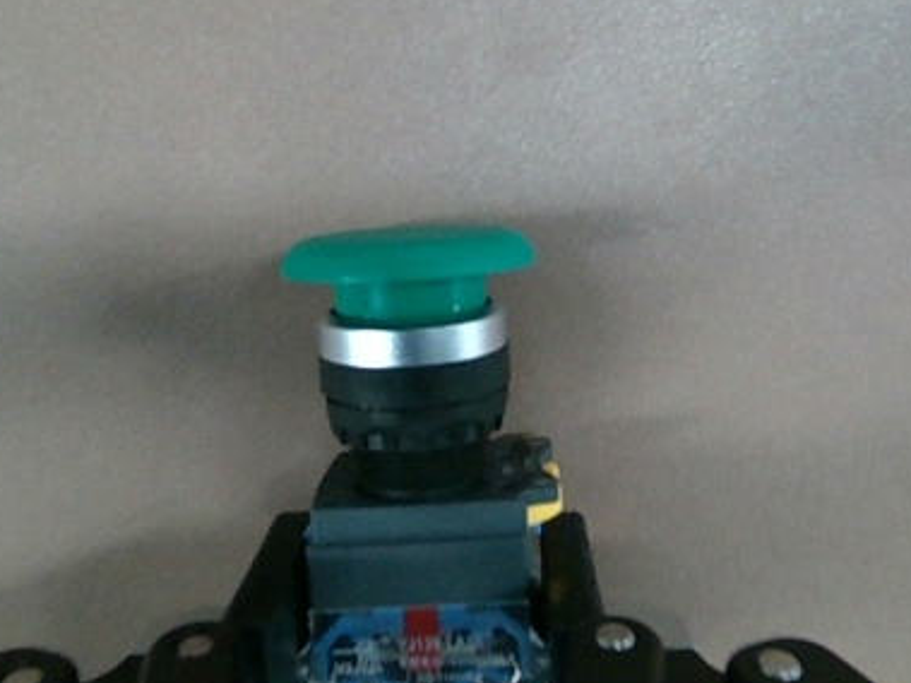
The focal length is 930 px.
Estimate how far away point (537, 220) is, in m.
0.158
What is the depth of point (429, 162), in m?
0.158
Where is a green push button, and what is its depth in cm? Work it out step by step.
Position in the image: (395, 277)
Edge pixels: (287, 277), (486, 277)
Size in pixels = 486 - 287 = 199 px
Actual size ≈ 2.9 cm
Distance = focal length × actual size / size in pixels = 930 × 2.9 / 199 = 13.6 cm
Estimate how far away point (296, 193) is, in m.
0.158
